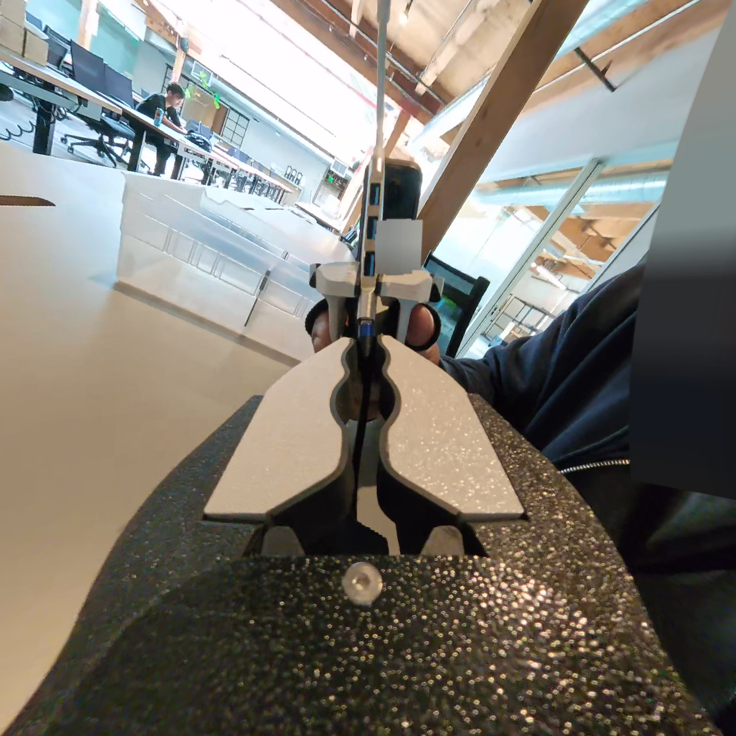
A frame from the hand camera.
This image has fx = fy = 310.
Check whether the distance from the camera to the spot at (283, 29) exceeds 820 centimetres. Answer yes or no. no
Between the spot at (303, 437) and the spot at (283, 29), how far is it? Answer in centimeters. 719
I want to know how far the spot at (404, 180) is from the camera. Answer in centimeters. 24
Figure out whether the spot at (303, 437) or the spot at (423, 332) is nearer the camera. spot at (303, 437)
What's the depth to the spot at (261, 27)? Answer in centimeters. 484
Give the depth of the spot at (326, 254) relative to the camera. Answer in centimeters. 143
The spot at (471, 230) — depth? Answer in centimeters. 423
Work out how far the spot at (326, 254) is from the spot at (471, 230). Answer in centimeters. 347
